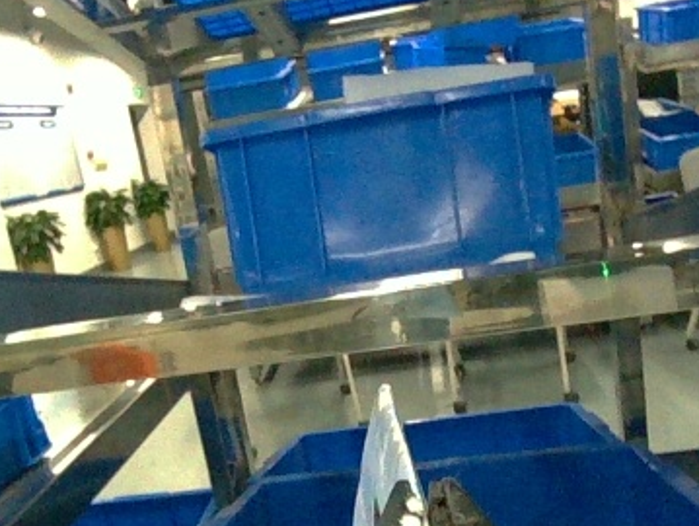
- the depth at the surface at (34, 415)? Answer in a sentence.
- The camera is separated from the surface at (34, 415) by 90.2 centimeters.
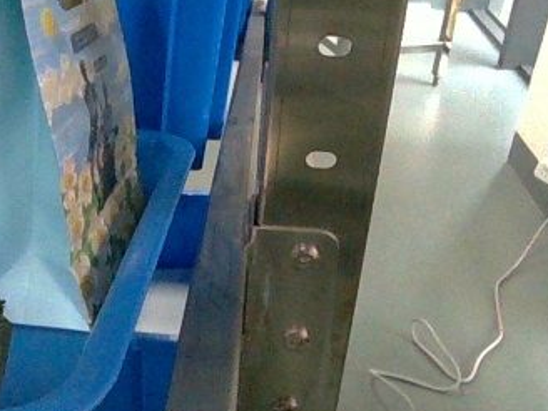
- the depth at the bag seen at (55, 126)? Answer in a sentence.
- The camera is separated from the bag seen at (55, 126) by 23.4 centimeters.
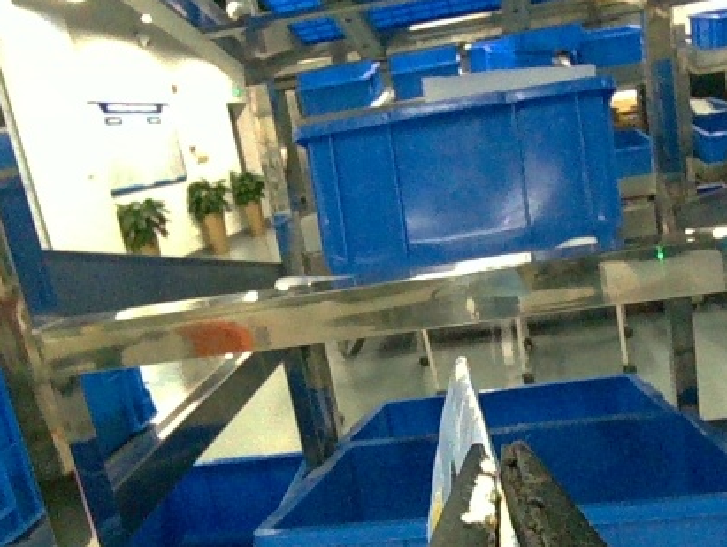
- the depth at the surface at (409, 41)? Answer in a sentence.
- The camera is separated from the surface at (409, 41) by 113.3 centimeters.
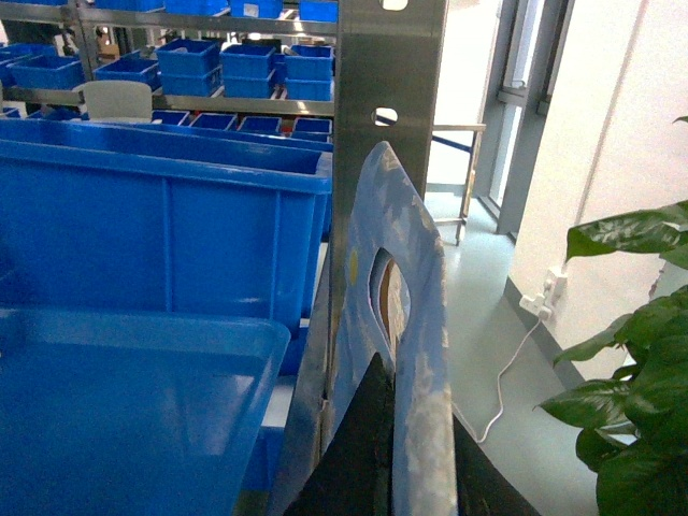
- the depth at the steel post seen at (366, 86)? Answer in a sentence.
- The camera is separated from the steel post seen at (366, 86) by 19.1 centimeters.
